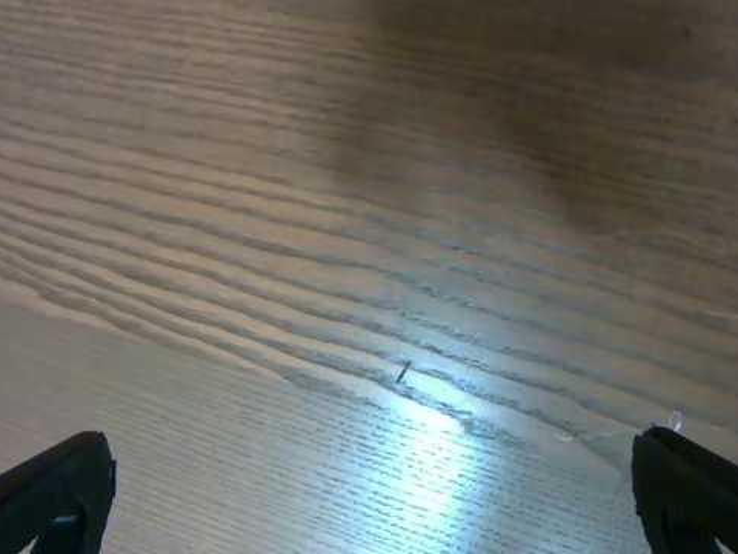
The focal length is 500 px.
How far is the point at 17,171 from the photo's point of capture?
234mm

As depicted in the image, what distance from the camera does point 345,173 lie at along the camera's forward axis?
0.640ft

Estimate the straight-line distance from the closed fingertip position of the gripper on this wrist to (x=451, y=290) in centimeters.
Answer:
10.4

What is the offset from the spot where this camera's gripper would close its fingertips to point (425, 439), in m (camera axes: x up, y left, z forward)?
(-0.032, -0.019, 0.107)

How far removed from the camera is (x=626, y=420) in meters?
0.181

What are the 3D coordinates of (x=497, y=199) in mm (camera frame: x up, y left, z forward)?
(29, -47, 182)

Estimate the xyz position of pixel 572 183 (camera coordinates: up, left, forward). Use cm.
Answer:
(3.3, -7.3, 17.4)

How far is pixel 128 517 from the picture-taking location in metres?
0.089

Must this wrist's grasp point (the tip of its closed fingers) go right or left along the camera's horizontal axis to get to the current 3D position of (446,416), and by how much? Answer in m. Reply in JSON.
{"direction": "right", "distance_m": 0.027}

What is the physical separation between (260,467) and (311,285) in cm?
8.6

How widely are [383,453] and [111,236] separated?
15.2 centimetres

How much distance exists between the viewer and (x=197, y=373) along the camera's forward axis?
224mm

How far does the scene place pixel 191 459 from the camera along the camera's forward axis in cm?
23.2

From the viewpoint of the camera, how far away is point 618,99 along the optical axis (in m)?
0.167

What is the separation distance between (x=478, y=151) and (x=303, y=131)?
6.8 centimetres

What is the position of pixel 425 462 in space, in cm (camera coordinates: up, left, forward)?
(-7.6, -2.3, 20.3)

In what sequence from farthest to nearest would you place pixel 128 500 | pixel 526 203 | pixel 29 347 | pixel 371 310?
pixel 29 347 > pixel 371 310 > pixel 526 203 > pixel 128 500

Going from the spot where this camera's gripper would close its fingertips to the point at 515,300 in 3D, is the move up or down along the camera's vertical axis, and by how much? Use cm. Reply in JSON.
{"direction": "up", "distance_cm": 2.5}

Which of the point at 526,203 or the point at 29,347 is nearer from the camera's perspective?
the point at 526,203

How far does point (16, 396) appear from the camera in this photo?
0.829ft

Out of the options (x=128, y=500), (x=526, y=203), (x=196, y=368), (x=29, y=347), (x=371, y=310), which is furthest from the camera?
(x=29, y=347)

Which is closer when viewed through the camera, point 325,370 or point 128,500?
point 128,500

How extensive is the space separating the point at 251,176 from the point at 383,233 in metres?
0.059

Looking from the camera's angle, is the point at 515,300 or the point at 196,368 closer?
the point at 515,300

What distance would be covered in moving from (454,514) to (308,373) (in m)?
0.084

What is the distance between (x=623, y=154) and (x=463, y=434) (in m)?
0.120

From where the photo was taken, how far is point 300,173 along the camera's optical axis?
200 mm
